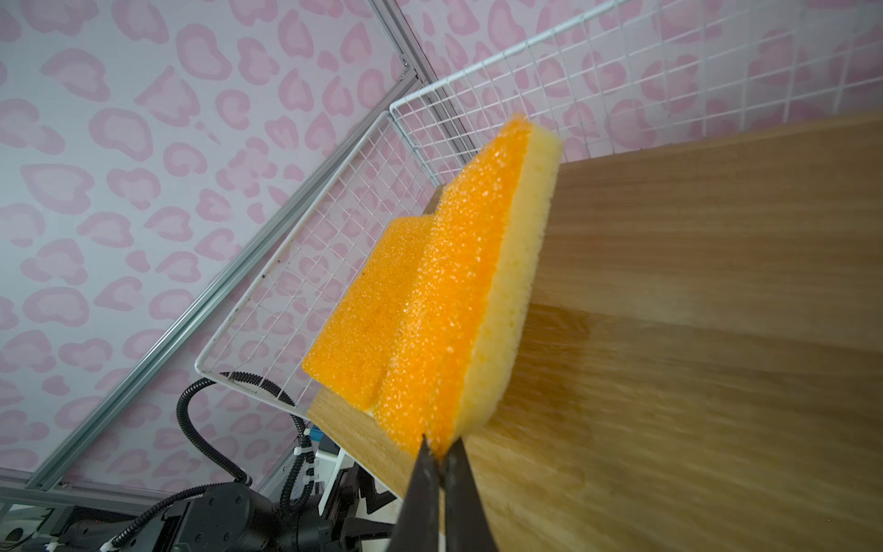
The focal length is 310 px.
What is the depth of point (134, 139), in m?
0.487
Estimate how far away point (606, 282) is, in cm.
13.3
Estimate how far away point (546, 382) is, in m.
0.123
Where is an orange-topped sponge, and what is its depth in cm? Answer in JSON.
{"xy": [351, 351], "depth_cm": 17.3}
